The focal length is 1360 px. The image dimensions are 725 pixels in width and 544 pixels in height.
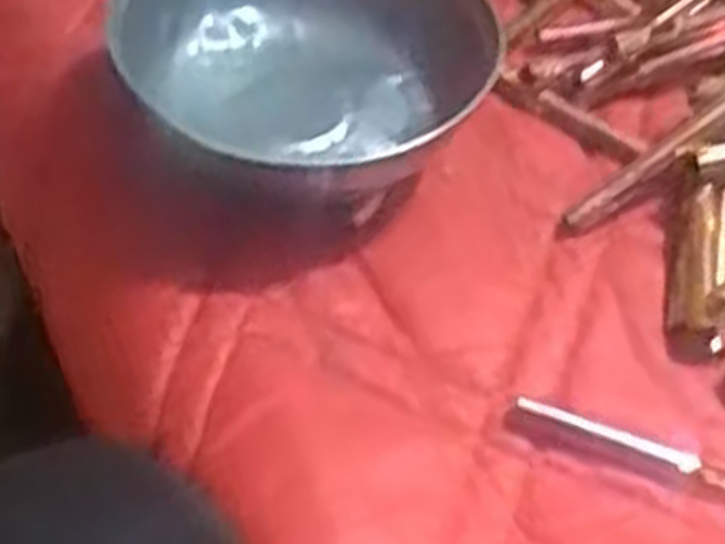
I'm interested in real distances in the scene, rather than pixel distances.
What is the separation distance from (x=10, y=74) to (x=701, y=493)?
0.323m

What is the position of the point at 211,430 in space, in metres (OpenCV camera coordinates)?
(-0.047, 0.049, 0.423)

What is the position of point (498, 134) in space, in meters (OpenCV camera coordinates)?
(0.053, -0.054, 0.533)

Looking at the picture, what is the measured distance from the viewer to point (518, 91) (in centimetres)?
53.9

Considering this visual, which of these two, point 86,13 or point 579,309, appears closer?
point 579,309

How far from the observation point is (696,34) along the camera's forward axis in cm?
55.9

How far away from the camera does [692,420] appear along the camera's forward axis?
0.461 m

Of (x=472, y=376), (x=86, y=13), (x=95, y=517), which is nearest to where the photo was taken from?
(x=95, y=517)

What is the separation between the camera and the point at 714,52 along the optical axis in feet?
1.829

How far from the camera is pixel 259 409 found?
42.7cm

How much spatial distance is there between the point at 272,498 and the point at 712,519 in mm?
141

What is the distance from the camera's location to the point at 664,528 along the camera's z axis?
432mm

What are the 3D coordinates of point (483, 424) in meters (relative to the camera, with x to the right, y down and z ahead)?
(0.040, 0.050, 0.449)

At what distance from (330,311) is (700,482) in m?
0.133

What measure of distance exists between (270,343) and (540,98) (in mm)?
164

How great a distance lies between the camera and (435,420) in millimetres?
447

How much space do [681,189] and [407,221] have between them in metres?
0.105

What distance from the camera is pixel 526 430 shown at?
44.9 centimetres

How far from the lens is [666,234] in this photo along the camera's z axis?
0.512 m

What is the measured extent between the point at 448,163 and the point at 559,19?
0.109 meters

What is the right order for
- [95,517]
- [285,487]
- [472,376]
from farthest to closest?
[472,376] > [285,487] > [95,517]

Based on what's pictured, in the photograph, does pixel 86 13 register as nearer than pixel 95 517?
No

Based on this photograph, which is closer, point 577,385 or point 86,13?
point 577,385
